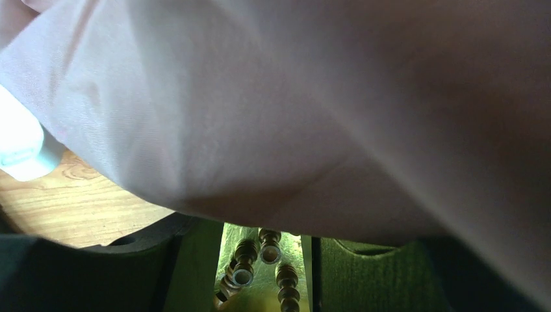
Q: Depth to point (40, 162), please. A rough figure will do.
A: About 7 in.
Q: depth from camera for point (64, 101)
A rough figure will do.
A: Point (64, 101) sits about 4 in away.
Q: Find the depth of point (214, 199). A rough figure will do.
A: Looks like 4 in.
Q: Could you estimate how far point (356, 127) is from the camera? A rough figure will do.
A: The depth is 3 in.
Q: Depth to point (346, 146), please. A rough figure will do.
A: Its depth is about 3 in.
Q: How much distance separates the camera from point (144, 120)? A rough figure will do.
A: Point (144, 120) sits about 4 in away.
